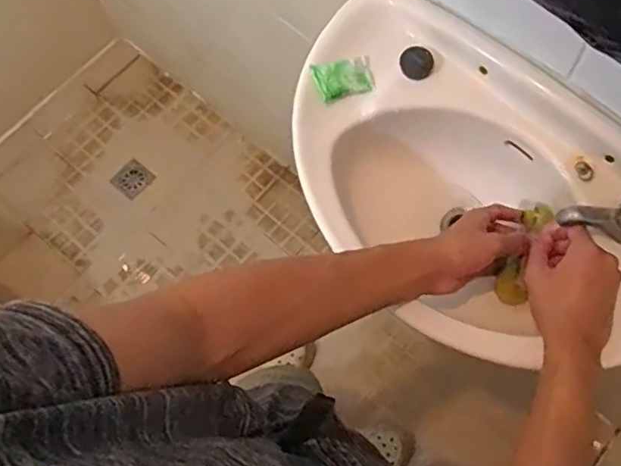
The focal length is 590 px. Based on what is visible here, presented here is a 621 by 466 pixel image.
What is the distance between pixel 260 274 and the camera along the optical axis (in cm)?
45.2

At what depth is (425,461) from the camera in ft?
4.823

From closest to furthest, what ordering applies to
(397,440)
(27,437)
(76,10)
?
(27,437), (397,440), (76,10)

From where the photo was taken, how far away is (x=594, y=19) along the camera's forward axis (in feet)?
1.450

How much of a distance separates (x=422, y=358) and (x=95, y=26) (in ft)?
4.494

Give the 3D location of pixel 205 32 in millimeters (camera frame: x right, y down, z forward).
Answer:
(-306, -607, 1860)

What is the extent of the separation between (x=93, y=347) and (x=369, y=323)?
1.355 m

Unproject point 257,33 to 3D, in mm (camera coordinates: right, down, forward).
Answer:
(-149, -602, 1836)

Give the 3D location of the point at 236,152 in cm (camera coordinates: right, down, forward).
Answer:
(-21.4, -24.2, 184.0)

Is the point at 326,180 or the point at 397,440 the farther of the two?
the point at 397,440

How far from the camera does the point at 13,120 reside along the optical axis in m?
1.923

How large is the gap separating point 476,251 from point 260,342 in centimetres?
24.8

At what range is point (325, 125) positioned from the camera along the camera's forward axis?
0.670 metres

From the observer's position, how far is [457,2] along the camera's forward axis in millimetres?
627

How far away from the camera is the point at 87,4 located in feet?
5.955

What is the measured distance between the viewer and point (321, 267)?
1.614 feet

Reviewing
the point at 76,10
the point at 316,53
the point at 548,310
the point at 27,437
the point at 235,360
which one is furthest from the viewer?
the point at 76,10

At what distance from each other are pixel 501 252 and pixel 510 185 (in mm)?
142

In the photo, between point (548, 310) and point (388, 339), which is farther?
point (388, 339)

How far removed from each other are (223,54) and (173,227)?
560mm

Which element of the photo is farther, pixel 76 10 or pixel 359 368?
pixel 76 10

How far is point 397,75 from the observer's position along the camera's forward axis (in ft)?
2.214

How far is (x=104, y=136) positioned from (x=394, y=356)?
109.4 cm
